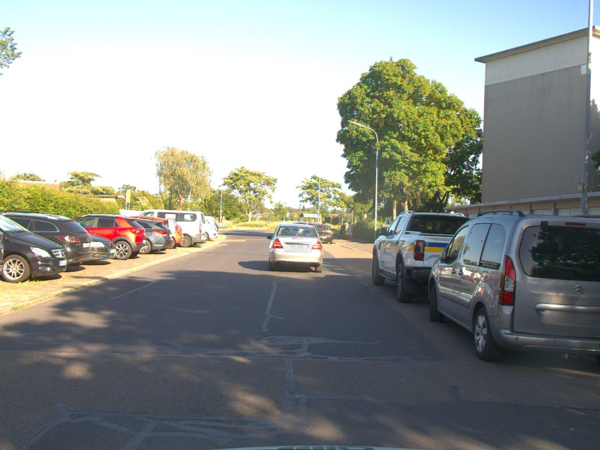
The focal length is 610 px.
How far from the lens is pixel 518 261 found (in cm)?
697

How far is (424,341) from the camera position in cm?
853

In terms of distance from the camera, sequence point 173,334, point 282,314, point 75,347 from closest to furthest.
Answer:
point 75,347 < point 173,334 < point 282,314

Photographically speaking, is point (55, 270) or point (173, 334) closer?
point (173, 334)

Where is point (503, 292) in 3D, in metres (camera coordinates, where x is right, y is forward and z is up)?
(2.34, 7.00, -0.74)

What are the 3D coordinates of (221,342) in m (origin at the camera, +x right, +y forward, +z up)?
(-1.03, 7.89, -1.45)

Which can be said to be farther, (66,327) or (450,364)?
(66,327)

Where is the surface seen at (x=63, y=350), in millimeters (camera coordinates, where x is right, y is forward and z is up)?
(-2815, 7194, -1419)

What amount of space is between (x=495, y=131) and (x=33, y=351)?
53718 millimetres

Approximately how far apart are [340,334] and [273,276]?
835 centimetres

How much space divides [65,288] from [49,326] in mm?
4966

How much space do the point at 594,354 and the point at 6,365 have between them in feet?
21.6

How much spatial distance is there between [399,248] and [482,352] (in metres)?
5.65

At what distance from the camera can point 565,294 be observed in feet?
21.2

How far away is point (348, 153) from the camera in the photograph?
1943 inches

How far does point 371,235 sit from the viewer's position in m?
49.0

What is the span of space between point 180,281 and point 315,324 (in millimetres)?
6776

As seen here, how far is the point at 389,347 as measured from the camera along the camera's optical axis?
8.11m

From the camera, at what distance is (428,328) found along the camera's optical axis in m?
9.66

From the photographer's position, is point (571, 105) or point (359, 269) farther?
point (571, 105)

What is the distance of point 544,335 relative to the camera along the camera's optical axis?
6363 millimetres

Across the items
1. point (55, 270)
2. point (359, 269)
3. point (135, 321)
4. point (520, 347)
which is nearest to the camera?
point (520, 347)

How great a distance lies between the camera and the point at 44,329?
856cm
